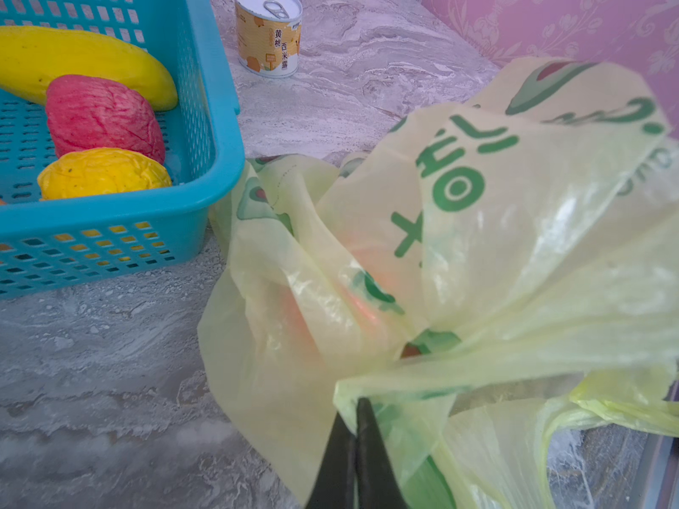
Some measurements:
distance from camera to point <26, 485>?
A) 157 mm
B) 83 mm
A
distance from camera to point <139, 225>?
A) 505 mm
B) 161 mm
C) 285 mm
B
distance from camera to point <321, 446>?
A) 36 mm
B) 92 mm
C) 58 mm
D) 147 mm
D
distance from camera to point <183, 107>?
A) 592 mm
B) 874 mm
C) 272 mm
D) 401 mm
C
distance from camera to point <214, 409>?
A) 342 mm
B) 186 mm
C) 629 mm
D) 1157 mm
B
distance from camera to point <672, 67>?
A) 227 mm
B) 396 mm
B
